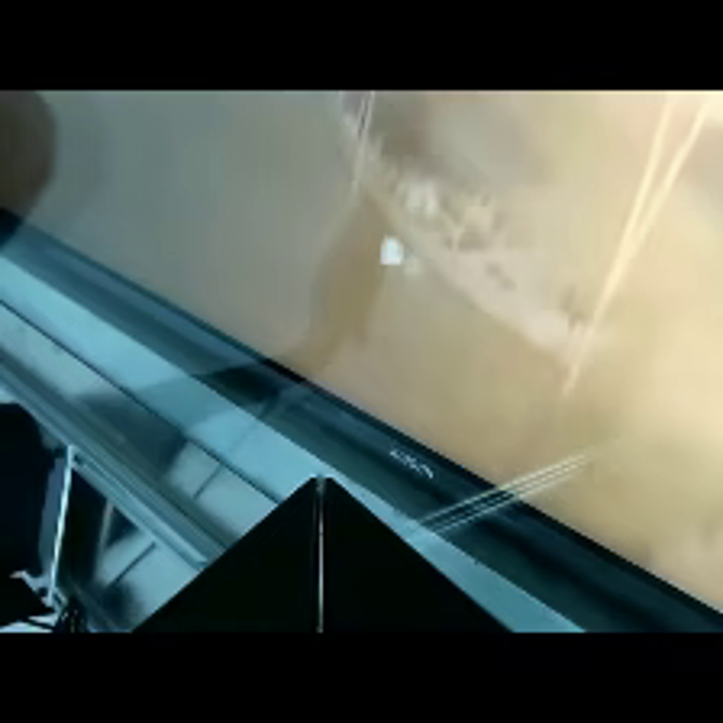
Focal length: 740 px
What distance is there between point (698, 227) and point (172, 156)?
A. 66 centimeters B. 18 centimeters C. 35 centimeters
C
What's the depth of point (443, 282) in this frame?
A. 37 centimeters B. 21 centimeters
A
Which sits further from the lens, point (624, 298) or point (204, 595)?
A. point (624, 298) B. point (204, 595)
A
Judging from the image, how far is point (469, 137) from point (624, 298)?
A. 11 centimeters B. 7 centimeters
A
I'd like the distance from the camera to point (698, 227).
A. 29 centimeters B. 65 centimeters C. 19 centimeters D. 43 centimeters
A
Between point (469, 137) and point (172, 156), how much farther out is the latter?
A. 46 centimeters B. 23 centimeters C. 16 centimeters D. 32 centimeters
C
Let me know whether point (224, 311) is farther from the camera than 100 centimeters.
A. Yes B. No
B
